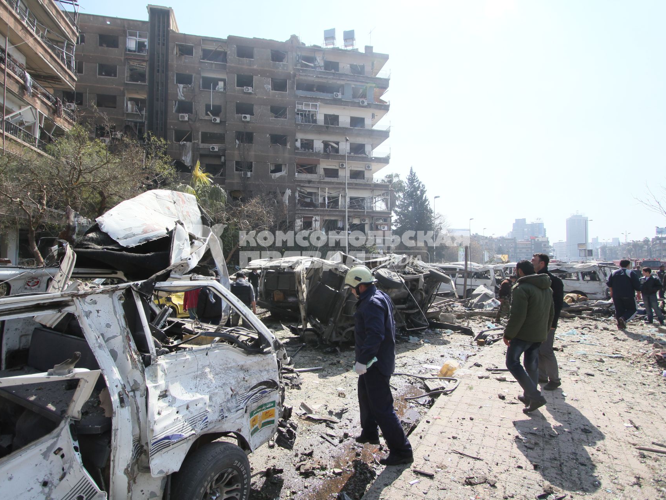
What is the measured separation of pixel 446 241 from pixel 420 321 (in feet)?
133

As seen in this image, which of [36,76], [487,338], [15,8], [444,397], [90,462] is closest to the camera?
[90,462]

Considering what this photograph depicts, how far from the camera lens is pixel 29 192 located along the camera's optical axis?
9903 millimetres

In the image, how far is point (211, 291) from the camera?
3383 millimetres

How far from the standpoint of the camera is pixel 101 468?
1928mm

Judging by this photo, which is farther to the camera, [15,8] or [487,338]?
[15,8]

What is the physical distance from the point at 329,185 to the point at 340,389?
99.8ft

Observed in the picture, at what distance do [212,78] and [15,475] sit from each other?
120 feet

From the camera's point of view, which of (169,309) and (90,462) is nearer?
(90,462)

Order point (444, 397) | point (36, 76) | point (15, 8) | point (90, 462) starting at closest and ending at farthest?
point (90, 462)
point (444, 397)
point (15, 8)
point (36, 76)

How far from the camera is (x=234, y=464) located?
243 centimetres

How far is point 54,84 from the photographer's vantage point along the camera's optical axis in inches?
884

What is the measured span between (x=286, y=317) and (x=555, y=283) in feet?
21.8

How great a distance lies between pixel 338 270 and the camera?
808 centimetres

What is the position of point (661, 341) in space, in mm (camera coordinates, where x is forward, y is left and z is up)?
(8475, -7278, -2021)

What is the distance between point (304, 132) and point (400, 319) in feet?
96.9

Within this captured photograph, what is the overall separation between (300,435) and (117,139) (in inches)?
1105

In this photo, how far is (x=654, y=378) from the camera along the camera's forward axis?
584cm

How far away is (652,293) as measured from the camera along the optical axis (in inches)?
417

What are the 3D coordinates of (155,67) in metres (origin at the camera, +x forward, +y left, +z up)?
(30.80, 15.11, 15.47)

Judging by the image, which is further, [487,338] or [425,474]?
[487,338]

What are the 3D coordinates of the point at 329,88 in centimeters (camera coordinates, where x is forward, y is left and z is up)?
(3798, 44, 1662)

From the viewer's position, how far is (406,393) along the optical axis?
221 inches
